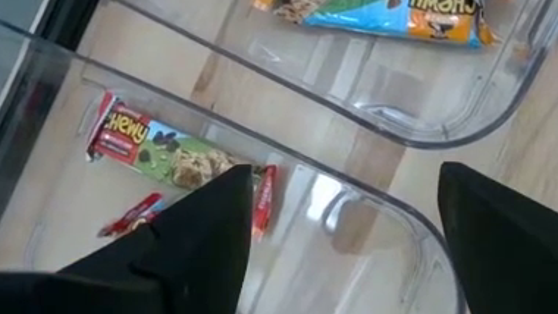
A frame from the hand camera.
(1) How much up or down, in gripper terms, separates the jaws' aim from the chewy bar @ [379, 3]? Roughly is fine.
Solution: 20 millimetres up.
(2) How far forward of the tool tip is the chewy bar @ [379, 3], along the tool axis? Roughly is fine.
Solution: 157 millimetres.
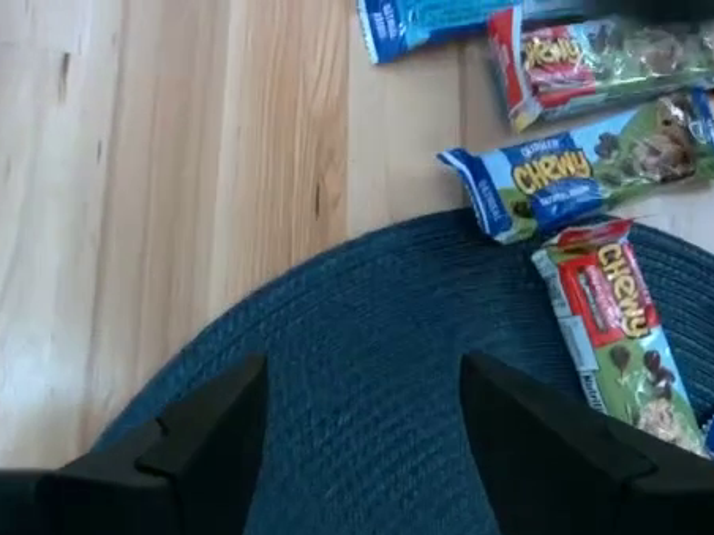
(3) How much up or down, in gripper terms, separates the jaws' aim from the chewy bar @ [586, 261]? Roughly is fine.
Solution: 5 millimetres up.
(4) How far forward of the tool tip is the chewy bar @ [586, 261], along the tool axis? Roughly is fine.
Solution: 70 millimetres.
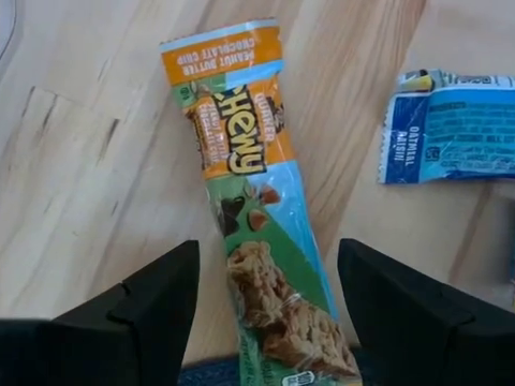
(5) How much up or down, in gripper terms, separates the jaws' aim from the chewy bar @ [476, 127]? Roughly is fine.
Solution: 38 millimetres up.
(6) How far forward of the tool tip is the chewy bar @ [476, 127], along the tool axis? Roughly is fine.
Solution: 21 millimetres.
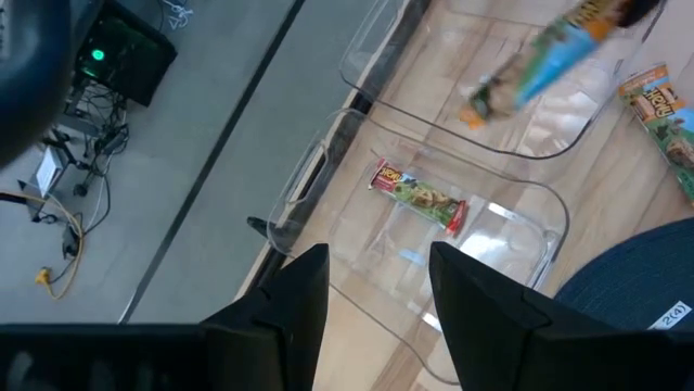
(7) How far forward of the tool tip is the chewy bar @ [425, 200], along the tool axis? Roughly is fine.
Solution: 278 millimetres.
